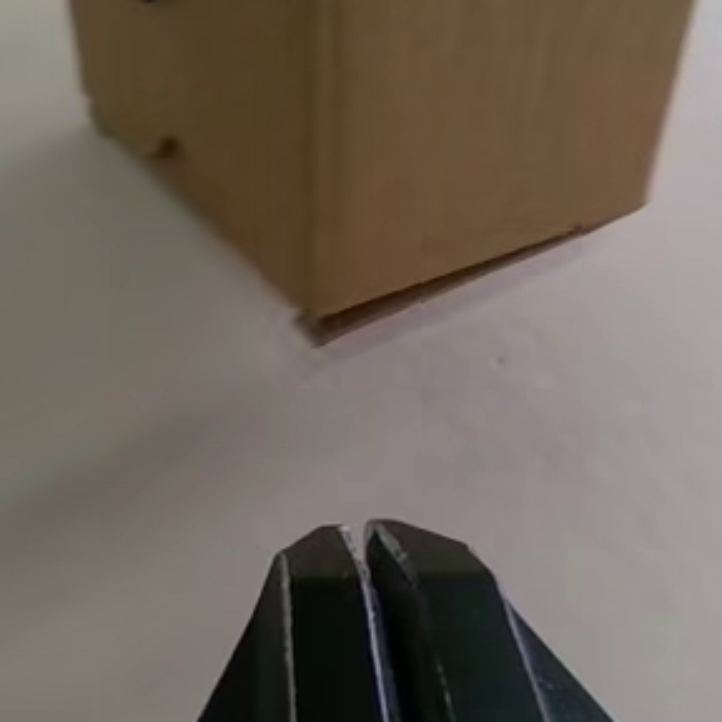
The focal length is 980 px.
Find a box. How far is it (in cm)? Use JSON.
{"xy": [397, 96], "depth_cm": 14.9}
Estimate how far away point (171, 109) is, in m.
0.180
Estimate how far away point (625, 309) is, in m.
0.182
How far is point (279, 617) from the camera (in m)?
0.075
